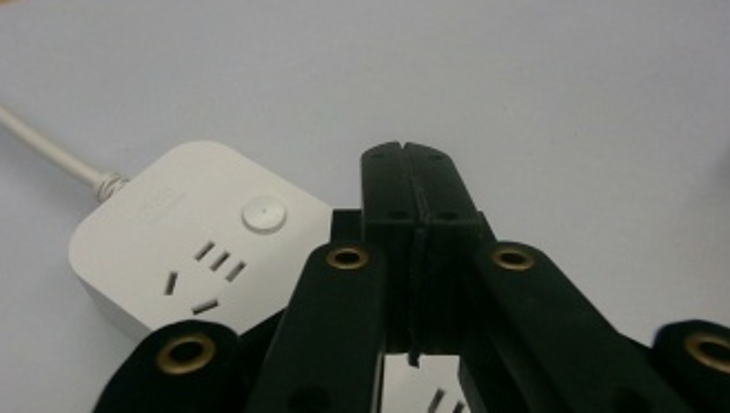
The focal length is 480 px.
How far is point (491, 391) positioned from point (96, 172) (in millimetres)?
167

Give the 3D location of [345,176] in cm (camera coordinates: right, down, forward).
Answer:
(-0.9, -1.4, 22.0)

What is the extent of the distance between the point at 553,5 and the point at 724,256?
198mm

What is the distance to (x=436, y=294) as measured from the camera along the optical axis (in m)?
0.086

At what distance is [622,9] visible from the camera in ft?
1.091

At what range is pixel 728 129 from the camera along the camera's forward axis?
0.268m

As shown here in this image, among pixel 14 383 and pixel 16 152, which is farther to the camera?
pixel 16 152

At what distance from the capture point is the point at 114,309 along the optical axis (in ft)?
0.493

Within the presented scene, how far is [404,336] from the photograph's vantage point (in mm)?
87

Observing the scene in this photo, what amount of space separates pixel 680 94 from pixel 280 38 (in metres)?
0.237

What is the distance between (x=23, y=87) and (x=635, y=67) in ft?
1.115

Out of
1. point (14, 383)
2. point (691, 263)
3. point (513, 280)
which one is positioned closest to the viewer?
point (513, 280)

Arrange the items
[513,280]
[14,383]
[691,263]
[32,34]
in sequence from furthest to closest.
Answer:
[32,34]
[691,263]
[14,383]
[513,280]

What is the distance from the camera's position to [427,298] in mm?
86

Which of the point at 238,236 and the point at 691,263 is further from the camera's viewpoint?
the point at 691,263

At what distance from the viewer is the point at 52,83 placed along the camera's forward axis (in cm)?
23.7

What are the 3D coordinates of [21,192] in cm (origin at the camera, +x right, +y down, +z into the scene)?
(-14.2, -0.6, 19.9)

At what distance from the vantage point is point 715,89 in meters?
0.288

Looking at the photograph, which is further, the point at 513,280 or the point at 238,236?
the point at 238,236

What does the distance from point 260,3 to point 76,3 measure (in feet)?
0.343

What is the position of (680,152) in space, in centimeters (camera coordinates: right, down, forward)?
(16.7, -2.9, 25.2)

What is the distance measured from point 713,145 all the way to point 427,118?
0.518ft

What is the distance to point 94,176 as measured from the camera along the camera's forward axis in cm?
18.0
